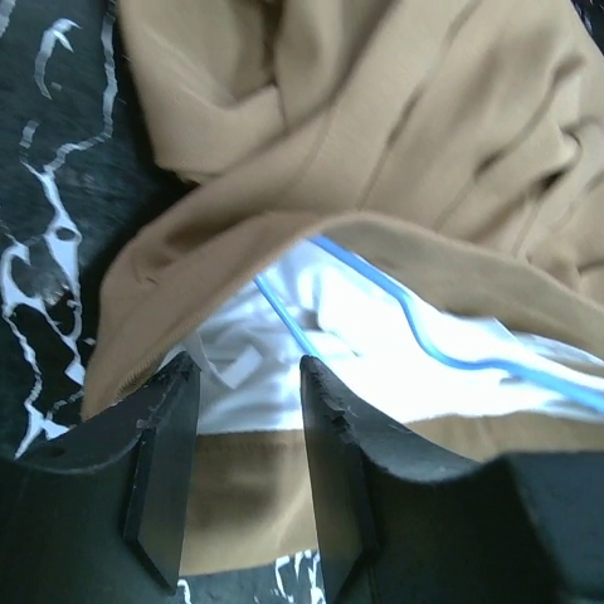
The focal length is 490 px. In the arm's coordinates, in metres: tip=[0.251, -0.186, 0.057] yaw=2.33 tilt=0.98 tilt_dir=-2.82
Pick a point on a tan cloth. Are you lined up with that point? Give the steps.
Tan cloth: pixel (448, 137)
Going straight down, the gripper lands at: (232, 365)
Gap right in the image ~ 0.085 m
Gap up in the image ~ 0.085 m
Image right, in the arm's axes = (cos(yaw), sin(yaw)) = (cos(2.33), sin(2.33)) = (-0.688, 0.725)
Image up, in the arm's axes = (-sin(yaw), cos(yaw)) = (-0.725, -0.688)
Move = gap right * image right + gap up * image up = 0.085 * (-0.688, 0.725) + 0.085 * (-0.725, -0.688) = (-0.120, 0.003) m
Goal = tip + move = (0.251, -0.186) + (-0.120, 0.003) = (0.131, -0.183) m
Distance to move = sqrt((-0.120)**2 + 0.003**2) = 0.120 m
Lined up (within 0.02 m)? 0.120 >= 0.02, so no
